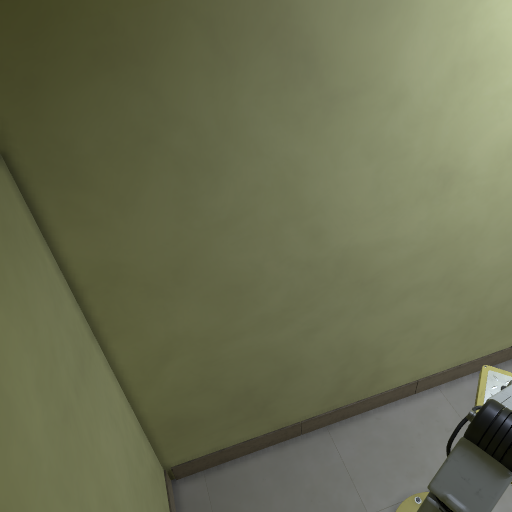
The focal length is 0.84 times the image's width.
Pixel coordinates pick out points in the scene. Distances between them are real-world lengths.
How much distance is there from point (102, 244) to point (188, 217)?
23.0 cm

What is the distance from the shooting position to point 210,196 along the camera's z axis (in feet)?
3.711

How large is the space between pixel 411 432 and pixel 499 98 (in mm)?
1477

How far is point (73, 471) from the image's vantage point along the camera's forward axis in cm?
82.7

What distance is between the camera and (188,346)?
57.07 inches

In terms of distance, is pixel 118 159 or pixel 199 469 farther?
pixel 199 469

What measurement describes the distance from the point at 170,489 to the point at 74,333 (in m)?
1.106

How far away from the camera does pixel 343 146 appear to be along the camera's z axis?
1.164 meters

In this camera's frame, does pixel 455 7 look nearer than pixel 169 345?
Yes

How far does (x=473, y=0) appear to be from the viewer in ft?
3.381

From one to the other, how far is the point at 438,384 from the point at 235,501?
3.662ft

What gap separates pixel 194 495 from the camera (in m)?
1.883

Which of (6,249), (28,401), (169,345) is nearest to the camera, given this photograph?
(28,401)

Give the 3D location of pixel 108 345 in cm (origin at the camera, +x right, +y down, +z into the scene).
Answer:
(-45.2, 27.4, 133.6)

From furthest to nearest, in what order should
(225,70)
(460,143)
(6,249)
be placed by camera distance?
1. (460,143)
2. (225,70)
3. (6,249)

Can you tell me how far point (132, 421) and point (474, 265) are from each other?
54.37 inches

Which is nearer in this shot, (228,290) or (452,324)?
(228,290)

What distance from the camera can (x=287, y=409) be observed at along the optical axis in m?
1.883

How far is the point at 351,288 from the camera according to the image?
1.528 m

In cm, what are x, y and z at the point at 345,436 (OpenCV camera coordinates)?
(41.5, 83.6, 202.0)

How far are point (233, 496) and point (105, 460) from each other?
1007 millimetres

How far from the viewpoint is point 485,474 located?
22.46 inches

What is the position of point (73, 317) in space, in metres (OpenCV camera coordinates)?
(-0.471, 0.159, 1.124)
